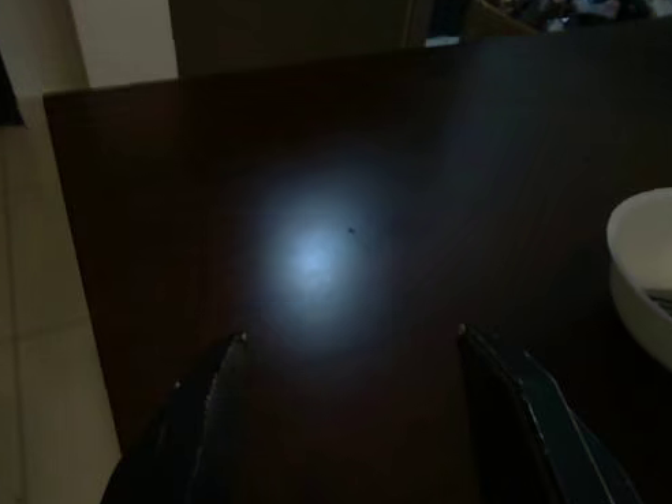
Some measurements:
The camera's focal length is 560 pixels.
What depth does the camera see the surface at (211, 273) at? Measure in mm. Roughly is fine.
about 319 millimeters
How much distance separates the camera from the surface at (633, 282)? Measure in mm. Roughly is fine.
about 272 millimeters
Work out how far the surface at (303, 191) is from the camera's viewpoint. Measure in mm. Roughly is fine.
about 385 millimeters
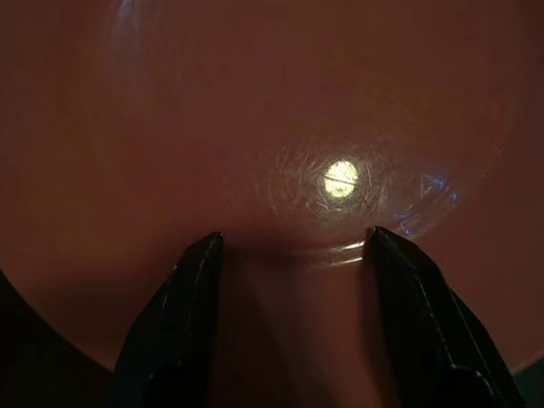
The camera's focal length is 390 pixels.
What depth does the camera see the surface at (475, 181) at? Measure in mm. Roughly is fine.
about 107 millimeters
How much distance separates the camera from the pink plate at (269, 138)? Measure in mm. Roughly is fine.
about 107 millimeters
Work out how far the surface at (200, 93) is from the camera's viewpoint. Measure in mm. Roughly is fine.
about 107 millimeters
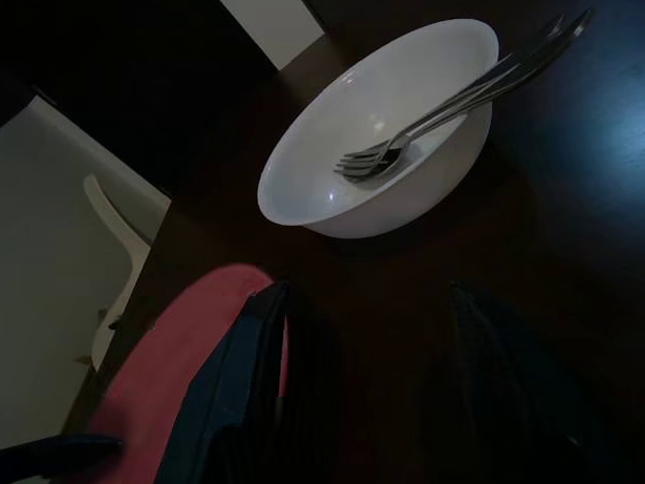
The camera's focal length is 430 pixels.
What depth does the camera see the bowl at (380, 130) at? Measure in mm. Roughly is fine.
about 280 millimeters
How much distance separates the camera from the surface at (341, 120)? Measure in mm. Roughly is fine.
about 293 millimeters
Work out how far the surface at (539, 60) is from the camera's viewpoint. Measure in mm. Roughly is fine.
about 142 millimeters
